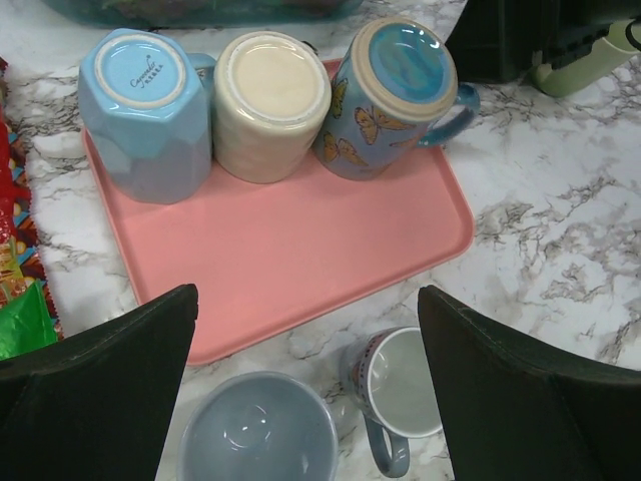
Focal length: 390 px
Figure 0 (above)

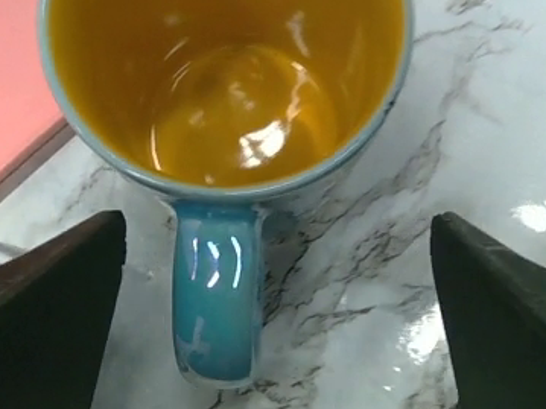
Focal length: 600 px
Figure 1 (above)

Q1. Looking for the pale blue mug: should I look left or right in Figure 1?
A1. right

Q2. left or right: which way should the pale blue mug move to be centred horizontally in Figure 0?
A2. right

